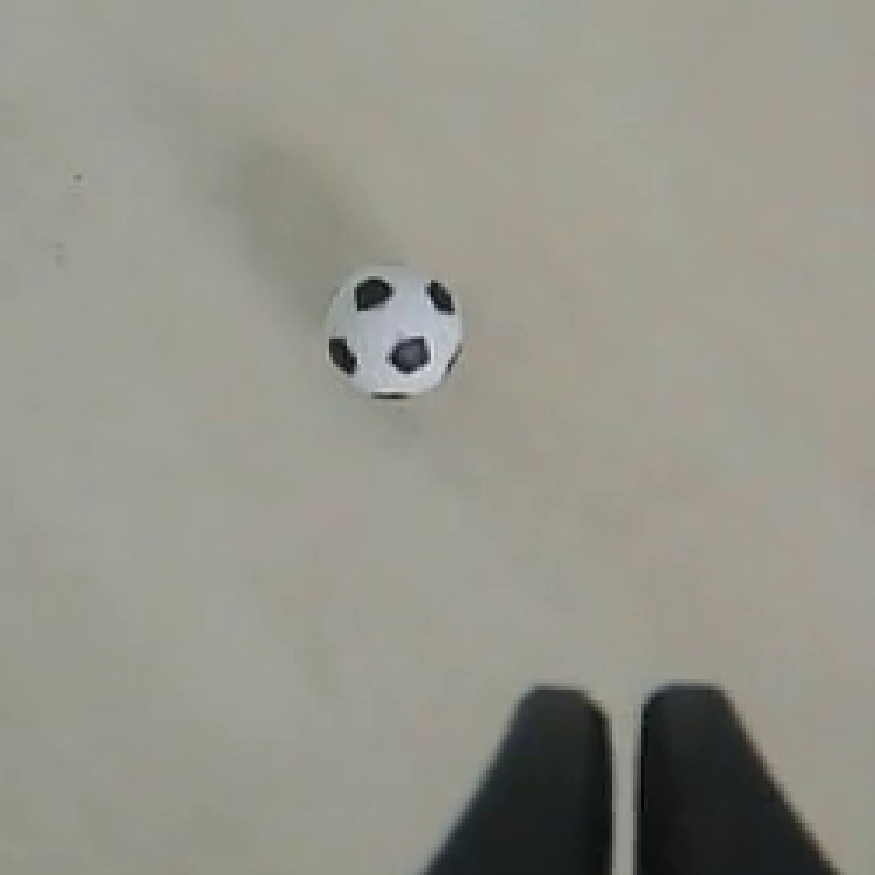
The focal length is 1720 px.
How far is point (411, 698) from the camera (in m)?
0.423
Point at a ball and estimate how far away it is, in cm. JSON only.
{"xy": [390, 323], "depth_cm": 42.4}
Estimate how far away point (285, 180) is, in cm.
48.6
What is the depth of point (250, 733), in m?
0.421
